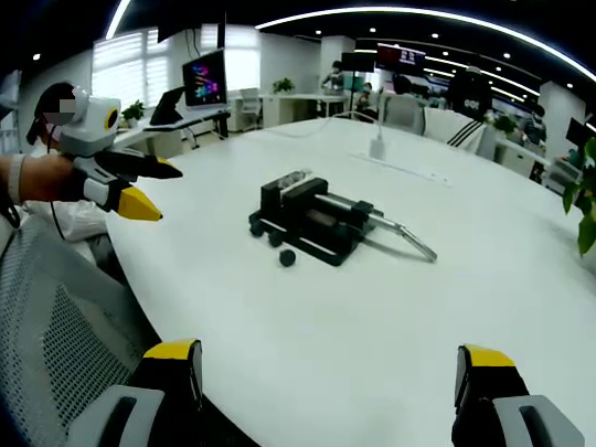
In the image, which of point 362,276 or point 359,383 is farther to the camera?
point 362,276

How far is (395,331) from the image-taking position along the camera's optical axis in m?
0.179

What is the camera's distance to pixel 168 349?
8.7cm

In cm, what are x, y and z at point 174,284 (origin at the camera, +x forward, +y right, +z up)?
(23.0, -13.9, -6.6)

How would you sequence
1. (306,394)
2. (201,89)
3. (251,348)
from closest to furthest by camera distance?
1. (306,394)
2. (251,348)
3. (201,89)

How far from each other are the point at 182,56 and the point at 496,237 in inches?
192.57

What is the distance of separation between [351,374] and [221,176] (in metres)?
0.451

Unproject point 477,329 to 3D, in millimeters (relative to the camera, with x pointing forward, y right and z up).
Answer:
(163, 175, -105)

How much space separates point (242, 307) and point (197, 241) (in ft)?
0.430

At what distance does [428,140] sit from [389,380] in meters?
1.040

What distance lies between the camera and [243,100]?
12.741ft

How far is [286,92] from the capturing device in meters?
4.126

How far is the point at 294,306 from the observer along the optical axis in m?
0.210

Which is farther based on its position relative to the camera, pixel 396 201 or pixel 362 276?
pixel 396 201

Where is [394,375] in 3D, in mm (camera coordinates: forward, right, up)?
(143, 73, -120)

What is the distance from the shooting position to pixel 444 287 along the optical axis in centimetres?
21.6

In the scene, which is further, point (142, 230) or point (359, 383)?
point (142, 230)

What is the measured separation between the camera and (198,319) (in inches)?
7.66

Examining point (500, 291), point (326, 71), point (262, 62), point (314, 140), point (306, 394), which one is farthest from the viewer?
point (326, 71)

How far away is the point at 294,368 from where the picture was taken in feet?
0.517

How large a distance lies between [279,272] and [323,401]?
0.142 m

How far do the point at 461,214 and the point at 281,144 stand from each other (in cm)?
54.4

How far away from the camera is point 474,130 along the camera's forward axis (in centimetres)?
88.5
